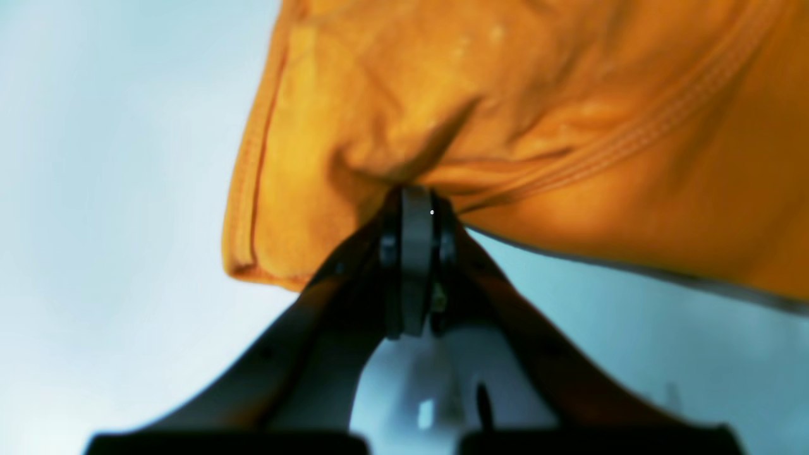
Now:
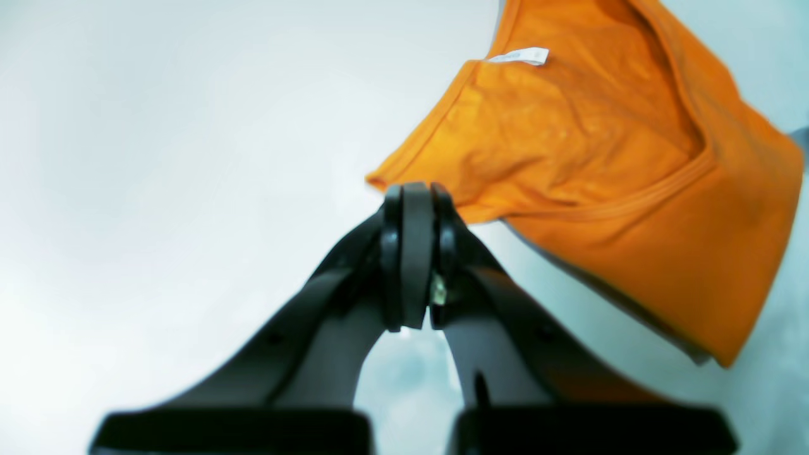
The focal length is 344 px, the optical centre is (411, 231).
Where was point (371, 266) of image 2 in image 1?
on the gripper
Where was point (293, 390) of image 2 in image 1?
on the gripper
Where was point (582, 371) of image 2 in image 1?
on the gripper
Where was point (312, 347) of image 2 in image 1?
on the gripper
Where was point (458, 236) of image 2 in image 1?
on the gripper
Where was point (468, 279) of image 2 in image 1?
on the gripper
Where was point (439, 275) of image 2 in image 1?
on the gripper
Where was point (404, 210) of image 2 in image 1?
on the gripper
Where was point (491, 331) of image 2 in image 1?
on the gripper
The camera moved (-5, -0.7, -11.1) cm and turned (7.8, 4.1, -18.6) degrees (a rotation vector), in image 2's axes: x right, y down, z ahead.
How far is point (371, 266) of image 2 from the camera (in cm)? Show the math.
In image 1: it moves with the camera, so can't triangulate
Depth ≈ 9.0 cm
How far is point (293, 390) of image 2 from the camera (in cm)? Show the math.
In image 1: it moves with the camera, so can't triangulate
Depth ≈ 5.5 cm
